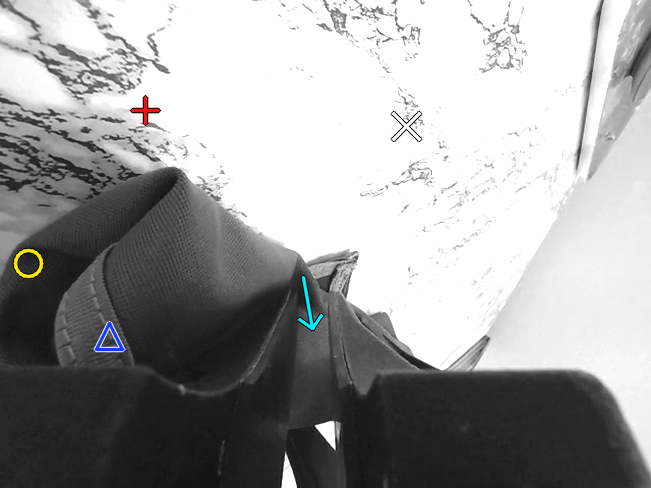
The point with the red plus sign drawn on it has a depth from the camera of 8.5 cm.
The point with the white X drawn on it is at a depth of 16.8 cm.
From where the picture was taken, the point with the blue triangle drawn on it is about 7.8 cm away.
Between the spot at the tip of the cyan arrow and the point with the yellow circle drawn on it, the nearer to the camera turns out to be the point with the yellow circle drawn on it.
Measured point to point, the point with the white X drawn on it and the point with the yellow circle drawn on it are 14.0 cm apart.
